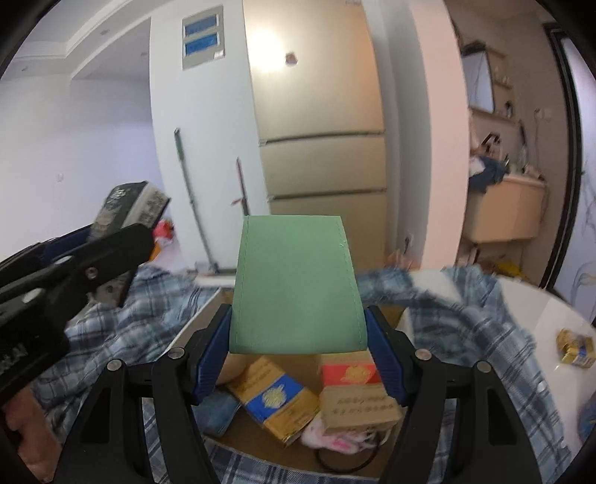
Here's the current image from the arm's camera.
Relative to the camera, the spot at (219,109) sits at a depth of 121.6 centimetres.
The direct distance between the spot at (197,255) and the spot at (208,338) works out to 182.2 centimetres.
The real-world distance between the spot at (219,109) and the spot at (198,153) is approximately 33.7 centimetres.
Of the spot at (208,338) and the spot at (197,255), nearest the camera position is the spot at (208,338).
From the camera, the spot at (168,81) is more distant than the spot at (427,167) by 17.2 centimetres.
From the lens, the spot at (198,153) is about 136.2 centimetres away.
